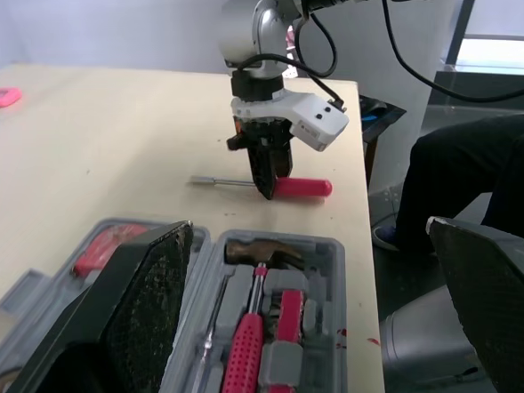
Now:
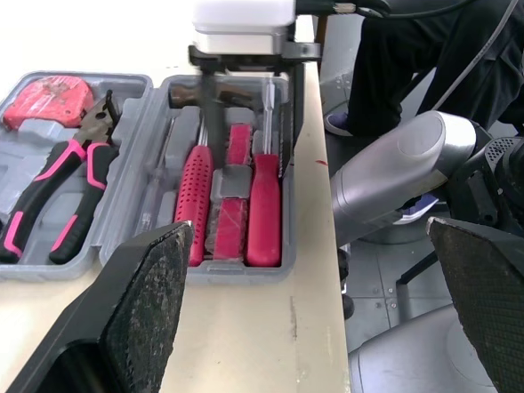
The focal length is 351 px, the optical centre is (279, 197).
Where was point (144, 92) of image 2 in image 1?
[202, 246]
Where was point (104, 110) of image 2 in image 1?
hidden
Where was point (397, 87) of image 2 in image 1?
[447, 209]
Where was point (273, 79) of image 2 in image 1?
[324, 239]
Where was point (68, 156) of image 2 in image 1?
hidden
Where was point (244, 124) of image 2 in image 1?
[295, 291]
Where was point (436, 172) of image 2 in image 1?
hidden
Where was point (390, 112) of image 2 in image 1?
hidden
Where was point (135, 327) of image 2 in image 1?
on the gripper
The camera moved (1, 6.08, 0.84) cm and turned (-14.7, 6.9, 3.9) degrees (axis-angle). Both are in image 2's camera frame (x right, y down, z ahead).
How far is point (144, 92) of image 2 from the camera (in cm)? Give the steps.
In image 1: (202, 246)
Lens distortion: small
Corrected for the turn = (202, 246) rotated by (14.7, -6.9, -3.9) degrees = (157, 162)
Disparity in y = 162 − 92 = 70 px
Pixels from centre = 162 − 197 = -35 px
Depth = (focal length × move down − pixels from centre × move ahead) / disparity = (351 × 6.08 − (-35) × 0.84) / 70 = (2134.08 − (-29.4)) / 70 = 2163.48 / 70 = 30.9 cm
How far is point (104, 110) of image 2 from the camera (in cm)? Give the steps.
In image 1: hidden, so can't triangulate
Estimated depth ≈ 28.5 cm
